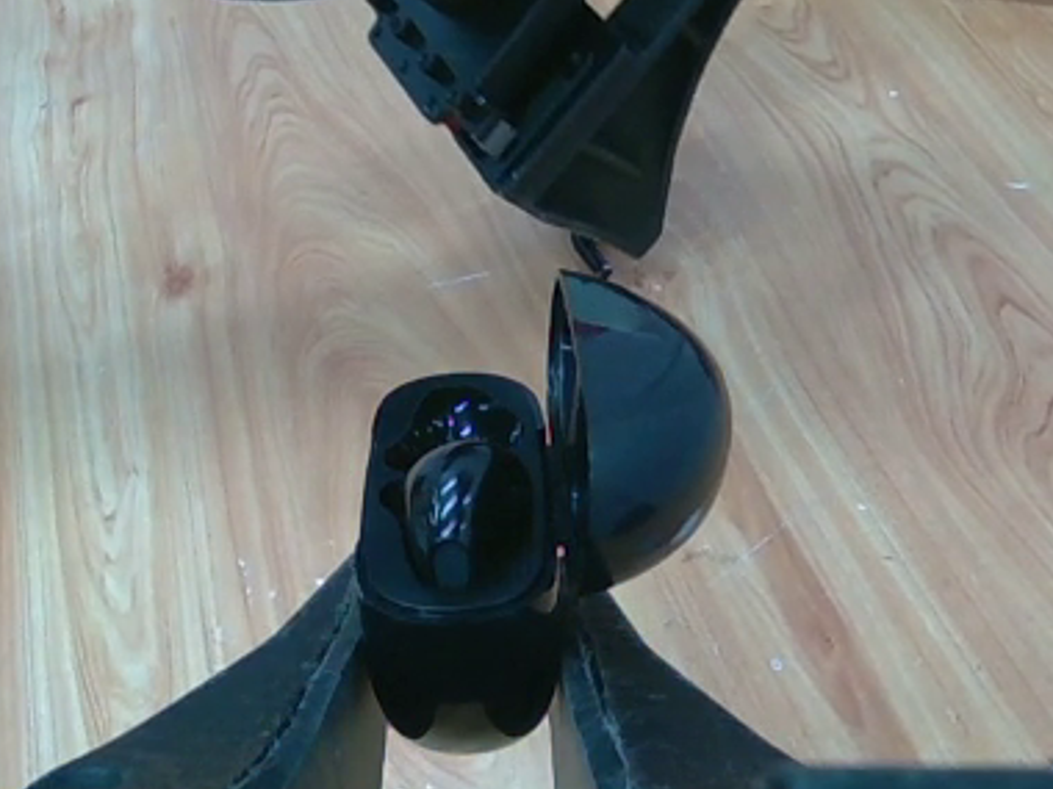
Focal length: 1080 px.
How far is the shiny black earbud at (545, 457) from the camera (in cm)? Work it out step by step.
Physical size ≈ 4.9 cm
Opposite edges: (369, 675), (664, 311)
Apparent size = √((664 − 369)² + (675 − 311)²) = 469 px
Distance from the camera = focal length × physical size ÷ apparent size = 1080 × 4.9 ÷ 469 = 11.3 cm
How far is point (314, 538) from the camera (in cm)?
32.5
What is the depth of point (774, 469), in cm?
32.2
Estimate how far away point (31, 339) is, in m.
0.385
